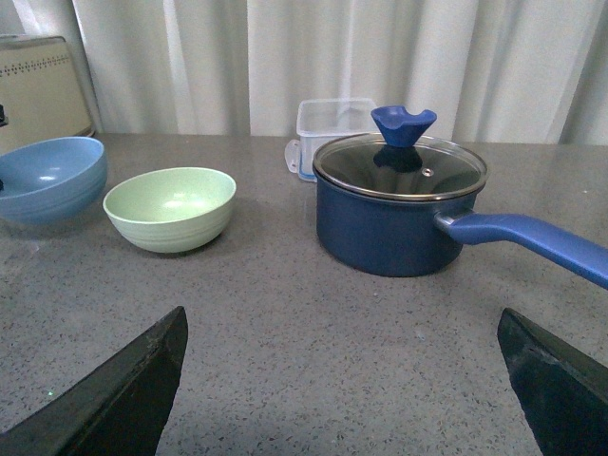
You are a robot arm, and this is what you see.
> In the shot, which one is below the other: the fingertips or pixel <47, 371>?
pixel <47, 371>
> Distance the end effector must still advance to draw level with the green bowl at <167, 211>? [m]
0.32 m
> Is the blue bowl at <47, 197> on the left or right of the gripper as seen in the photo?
left
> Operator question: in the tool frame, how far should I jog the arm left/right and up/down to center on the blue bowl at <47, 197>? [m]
left: 0.26 m, down: 0.08 m
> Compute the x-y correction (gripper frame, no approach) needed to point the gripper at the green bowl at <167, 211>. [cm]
left: 17 cm, down: 13 cm
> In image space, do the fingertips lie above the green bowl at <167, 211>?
no
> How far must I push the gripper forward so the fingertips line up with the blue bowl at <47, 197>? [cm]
25 cm
